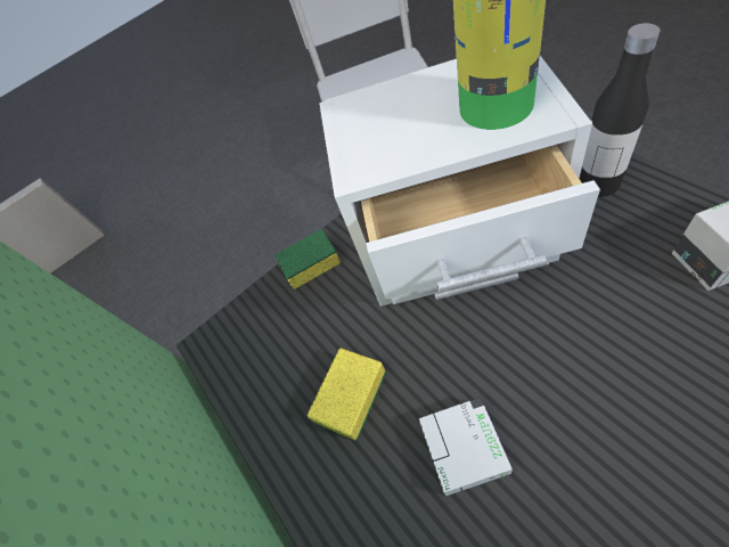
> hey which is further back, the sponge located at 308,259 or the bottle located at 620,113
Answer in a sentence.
As for the sponge located at 308,259 and the bottle located at 620,113, the farther away is the sponge.
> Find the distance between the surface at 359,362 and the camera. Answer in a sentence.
The surface at 359,362 appears at a camera distance of 54.4 centimeters.
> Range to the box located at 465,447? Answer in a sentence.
The box located at 465,447 lies at roughly 46.6 centimeters from the camera.
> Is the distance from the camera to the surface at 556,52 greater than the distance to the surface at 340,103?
yes
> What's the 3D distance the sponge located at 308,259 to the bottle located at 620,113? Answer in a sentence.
The vector from the sponge located at 308,259 to the bottle located at 620,113 has a length of 45.6 centimeters.
